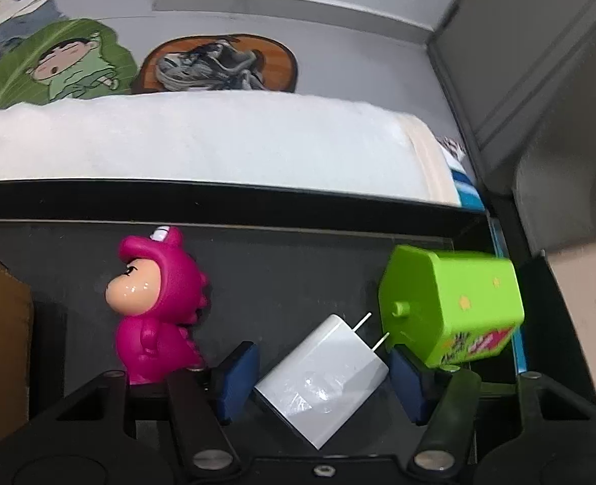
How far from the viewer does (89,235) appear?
0.176 m

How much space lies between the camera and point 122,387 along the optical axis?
7.5cm

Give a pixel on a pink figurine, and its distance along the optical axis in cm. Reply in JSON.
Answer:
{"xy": [157, 304], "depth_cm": 13.9}

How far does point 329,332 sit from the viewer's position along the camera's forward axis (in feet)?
0.508

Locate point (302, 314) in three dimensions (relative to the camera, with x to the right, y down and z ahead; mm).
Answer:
(2, 35, 181)

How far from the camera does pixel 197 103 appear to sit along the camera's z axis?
22.6 cm

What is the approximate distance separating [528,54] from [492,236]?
87.9cm

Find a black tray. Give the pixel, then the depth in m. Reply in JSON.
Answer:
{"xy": [294, 276], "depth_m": 0.187}

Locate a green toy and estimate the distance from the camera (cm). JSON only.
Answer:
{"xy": [451, 309], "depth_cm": 13.7}

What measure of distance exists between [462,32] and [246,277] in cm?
120.3

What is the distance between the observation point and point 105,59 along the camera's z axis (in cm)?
84.8

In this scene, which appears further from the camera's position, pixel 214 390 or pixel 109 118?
pixel 109 118

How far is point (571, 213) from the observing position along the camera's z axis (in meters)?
0.329

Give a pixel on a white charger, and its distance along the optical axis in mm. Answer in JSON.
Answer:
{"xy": [322, 383], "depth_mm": 145}

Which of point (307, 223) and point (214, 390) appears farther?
point (307, 223)

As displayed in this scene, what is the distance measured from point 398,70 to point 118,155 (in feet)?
3.592

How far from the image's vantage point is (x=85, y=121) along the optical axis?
0.674 feet

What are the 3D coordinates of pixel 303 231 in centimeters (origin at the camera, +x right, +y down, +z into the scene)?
(0.3, -0.6, 19.6)

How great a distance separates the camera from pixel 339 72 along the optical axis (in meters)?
1.013

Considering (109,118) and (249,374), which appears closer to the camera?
(249,374)

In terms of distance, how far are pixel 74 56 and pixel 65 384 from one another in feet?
3.455
